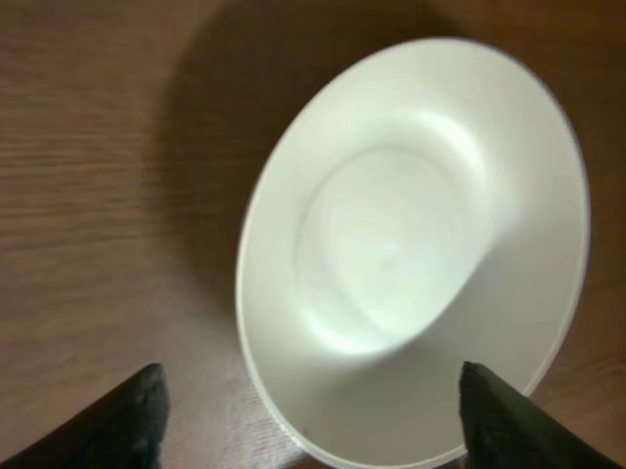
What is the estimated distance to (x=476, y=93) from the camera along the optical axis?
0.702 feet

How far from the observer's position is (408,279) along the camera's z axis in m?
0.249

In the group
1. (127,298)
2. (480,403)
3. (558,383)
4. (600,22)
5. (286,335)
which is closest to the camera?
(480,403)

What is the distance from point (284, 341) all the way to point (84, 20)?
16.0 cm

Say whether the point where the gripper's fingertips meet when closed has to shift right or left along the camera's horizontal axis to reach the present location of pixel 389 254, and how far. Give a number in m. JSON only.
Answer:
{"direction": "right", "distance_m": 0.045}

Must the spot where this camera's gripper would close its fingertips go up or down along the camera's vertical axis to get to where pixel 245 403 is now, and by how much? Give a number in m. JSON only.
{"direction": "down", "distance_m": 0.052}

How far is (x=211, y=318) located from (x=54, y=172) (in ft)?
0.302

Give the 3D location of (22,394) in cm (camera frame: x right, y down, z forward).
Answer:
(-12.0, 6.6, 17.0)

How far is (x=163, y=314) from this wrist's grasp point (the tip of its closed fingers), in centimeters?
11.6

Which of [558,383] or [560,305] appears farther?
[558,383]

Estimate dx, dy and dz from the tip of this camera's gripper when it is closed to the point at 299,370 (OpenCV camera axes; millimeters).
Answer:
(-5, 32, 111)

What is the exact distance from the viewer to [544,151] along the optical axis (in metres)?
0.231

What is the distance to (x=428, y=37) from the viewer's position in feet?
0.761

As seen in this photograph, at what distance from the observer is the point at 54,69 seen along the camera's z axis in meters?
0.159

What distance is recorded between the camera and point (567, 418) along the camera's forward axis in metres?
0.344

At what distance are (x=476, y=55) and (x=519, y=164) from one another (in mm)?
81

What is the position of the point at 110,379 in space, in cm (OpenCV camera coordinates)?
(-9.0, 6.4, 18.5)

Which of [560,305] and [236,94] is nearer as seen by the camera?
[236,94]

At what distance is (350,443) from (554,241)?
6.37 inches

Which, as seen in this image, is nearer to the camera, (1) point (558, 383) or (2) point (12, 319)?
(2) point (12, 319)

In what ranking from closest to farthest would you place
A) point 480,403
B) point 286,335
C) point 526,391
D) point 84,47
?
point 480,403 → point 84,47 → point 286,335 → point 526,391

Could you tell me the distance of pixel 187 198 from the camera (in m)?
0.188

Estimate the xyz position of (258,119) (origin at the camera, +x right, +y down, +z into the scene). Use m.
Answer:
(-0.025, -0.054, 0.197)

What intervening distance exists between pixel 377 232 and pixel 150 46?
0.143 m

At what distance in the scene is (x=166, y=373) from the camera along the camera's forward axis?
0.641 ft

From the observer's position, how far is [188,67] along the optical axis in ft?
0.592

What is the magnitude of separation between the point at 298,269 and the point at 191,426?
9.3 centimetres
